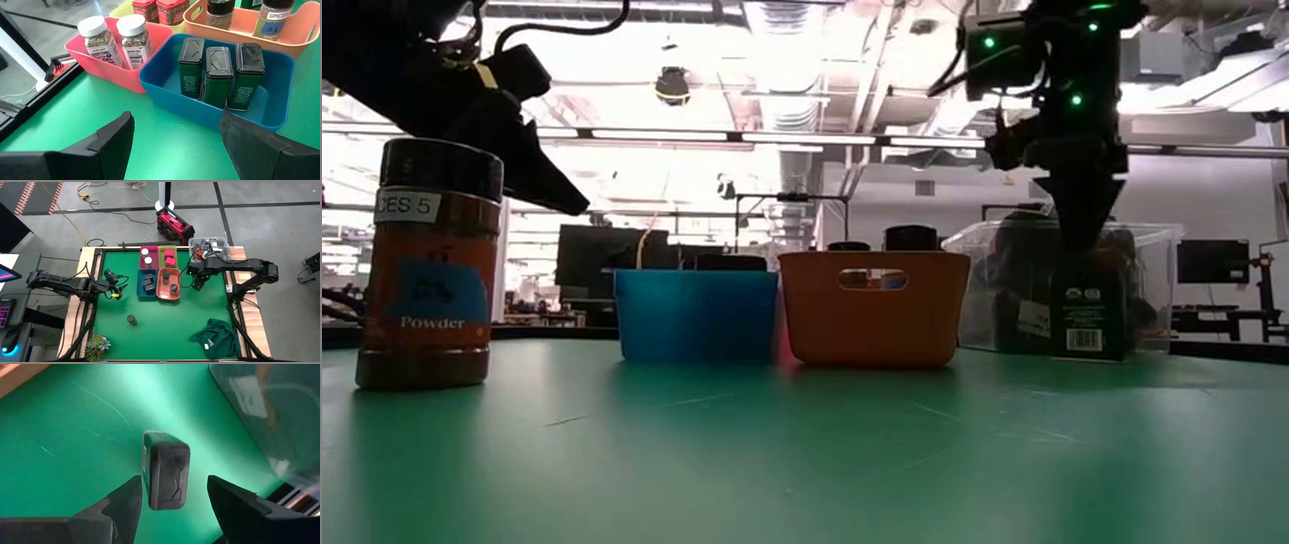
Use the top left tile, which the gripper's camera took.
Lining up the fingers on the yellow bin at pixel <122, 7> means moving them 110 mm to the left and 116 mm up.
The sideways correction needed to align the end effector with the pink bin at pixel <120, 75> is 81 mm to the left.
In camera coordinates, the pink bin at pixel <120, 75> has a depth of 276 mm.
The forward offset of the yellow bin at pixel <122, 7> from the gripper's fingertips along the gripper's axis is 361 mm.
